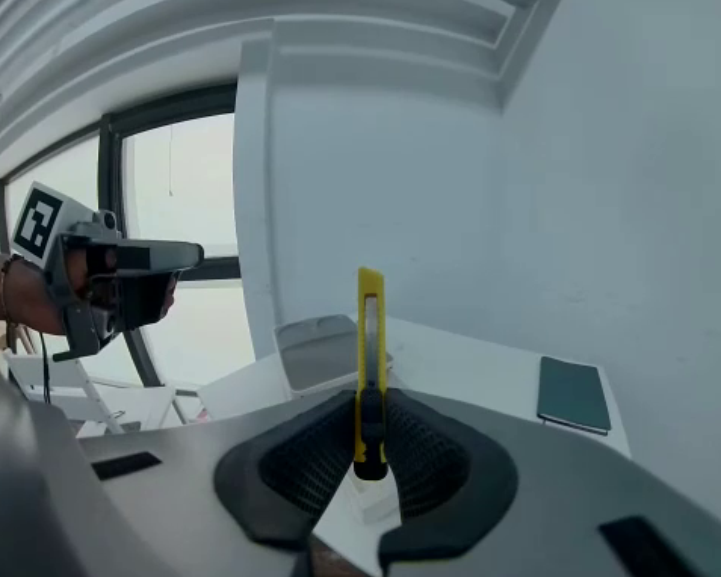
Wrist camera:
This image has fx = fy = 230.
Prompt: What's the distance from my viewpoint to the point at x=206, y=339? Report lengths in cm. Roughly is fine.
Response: Roughly 115 centimeters

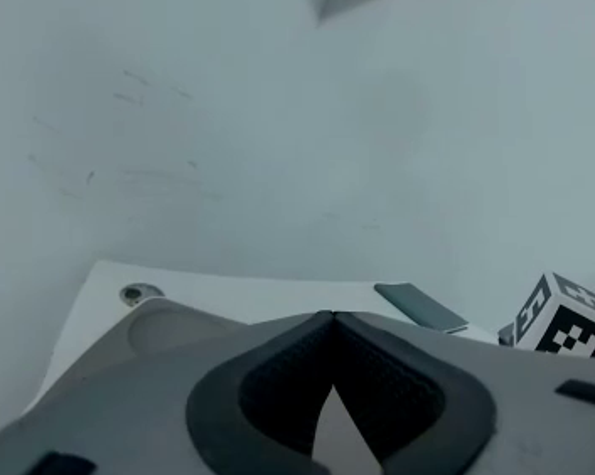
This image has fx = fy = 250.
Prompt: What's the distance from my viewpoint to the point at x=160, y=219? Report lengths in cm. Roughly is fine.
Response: Roughly 52 centimeters

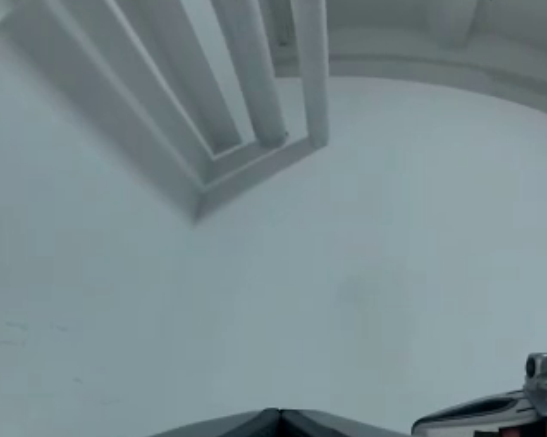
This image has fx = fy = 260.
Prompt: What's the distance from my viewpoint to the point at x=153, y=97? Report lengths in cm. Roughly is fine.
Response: Roughly 85 centimeters

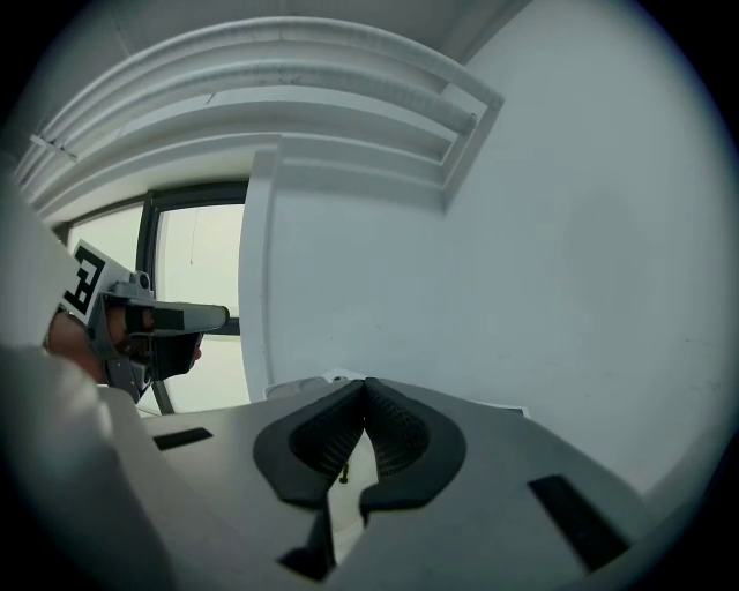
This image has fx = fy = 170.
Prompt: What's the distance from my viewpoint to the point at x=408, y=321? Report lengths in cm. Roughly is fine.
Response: Roughly 90 centimeters

